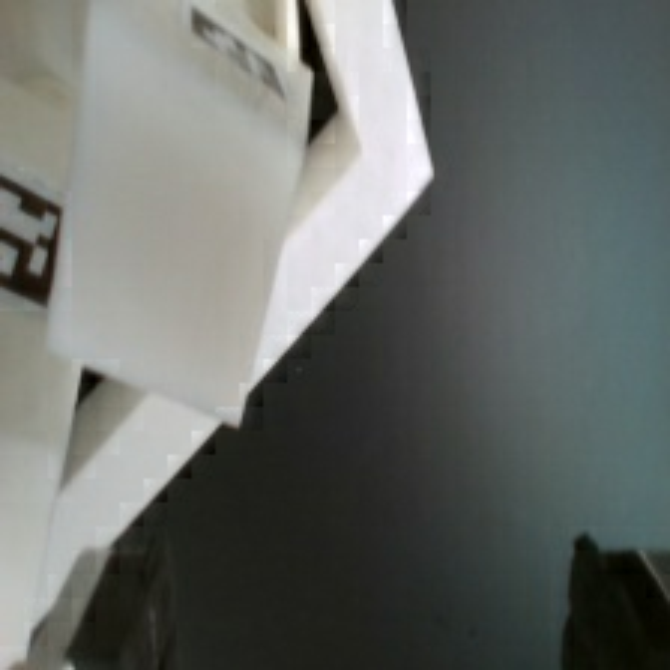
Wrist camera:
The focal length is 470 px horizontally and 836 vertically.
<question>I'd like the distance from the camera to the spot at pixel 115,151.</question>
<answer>Close to 7.8cm.</answer>
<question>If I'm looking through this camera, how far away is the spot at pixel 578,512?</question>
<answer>Roughly 28.7cm from the viewpoint.</answer>
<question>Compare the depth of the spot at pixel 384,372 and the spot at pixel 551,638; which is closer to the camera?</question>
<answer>The spot at pixel 384,372 is closer to the camera.</answer>
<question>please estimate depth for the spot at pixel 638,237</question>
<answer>Its depth is about 23.9cm.</answer>
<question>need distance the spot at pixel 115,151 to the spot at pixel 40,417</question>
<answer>Somewhere around 3.6cm.</answer>
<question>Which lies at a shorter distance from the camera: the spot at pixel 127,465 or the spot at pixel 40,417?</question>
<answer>the spot at pixel 40,417</answer>
